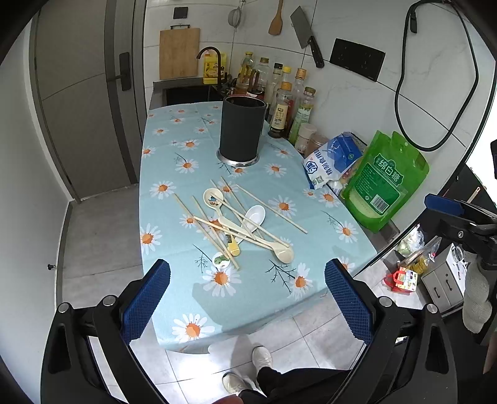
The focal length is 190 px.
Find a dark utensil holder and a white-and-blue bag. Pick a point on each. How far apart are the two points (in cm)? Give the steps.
Dark utensil holder: at (242, 129), depth ~ 42.2 cm
White-and-blue bag: at (331, 165), depth ~ 47.1 cm
Offset across the image ~ 24.3 cm
Depth offset = 47.1 - 42.2 = 4.9 cm
Distance = sqrt(offset across the image**2 + depth offset**2) = sqrt(24.3**2 + 4.9**2) = 24.8 cm
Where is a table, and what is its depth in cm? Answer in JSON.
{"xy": [174, 174], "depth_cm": 44.2}
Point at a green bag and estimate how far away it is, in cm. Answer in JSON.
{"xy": [385, 183], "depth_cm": 35.1}
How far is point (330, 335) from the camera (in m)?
0.970
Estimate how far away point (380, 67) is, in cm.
28.2
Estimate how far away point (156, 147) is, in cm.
51.1
